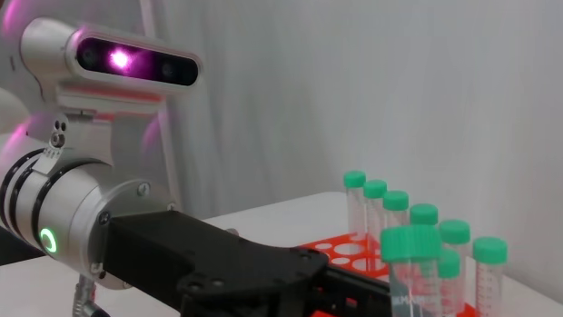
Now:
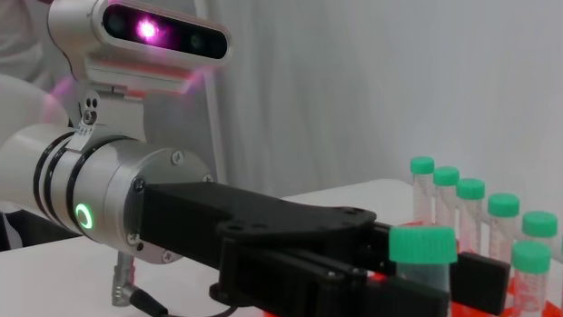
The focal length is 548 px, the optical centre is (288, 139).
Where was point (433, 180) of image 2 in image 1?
[363, 193]
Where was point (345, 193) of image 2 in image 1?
[289, 206]
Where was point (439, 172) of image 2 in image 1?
[369, 185]
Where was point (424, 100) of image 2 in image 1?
[360, 115]
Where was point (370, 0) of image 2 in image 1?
[308, 19]
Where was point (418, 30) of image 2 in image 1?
[352, 48]
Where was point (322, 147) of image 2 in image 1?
[268, 161]
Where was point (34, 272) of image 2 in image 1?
out of view
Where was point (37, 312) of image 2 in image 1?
out of view
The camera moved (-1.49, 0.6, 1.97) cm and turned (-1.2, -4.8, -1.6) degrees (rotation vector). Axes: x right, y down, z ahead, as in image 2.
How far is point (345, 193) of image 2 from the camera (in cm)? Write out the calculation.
Same point in image 1: (289, 206)
Lens distortion: small
Corrected for the turn = (289, 206) rotated by (1.2, 4.8, 1.6) degrees = (333, 195)
Shift in x = 333 - 345 = -12 px
Pixels from centre = 333 - 288 = 45 px
Depth = (focal length * move right - pixels from centre * move ahead) / shift = (548 * (-1.49) - 45 * 1.97) / (-12) = (-816.52 - 88.65) / (-12) = -905.17 / (-12) = 75.4 cm
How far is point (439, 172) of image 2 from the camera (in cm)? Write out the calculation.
Same point in image 1: (369, 185)
Lens distortion: small
Corrected for the turn = (369, 185) rotated by (1.2, 4.8, 1.6) degrees = (415, 177)
Shift in x = 415 - 439 = -24 px
Pixels from centre = 415 - 288 = 127 px
Depth = (focal length * move right - pixels from centre * move ahead) / shift = (548 * (-1.49) - 127 * 1.97) / (-24) = (-816.52 - 250.19) / (-24) = -1066.71 / (-24) = 44.4 cm
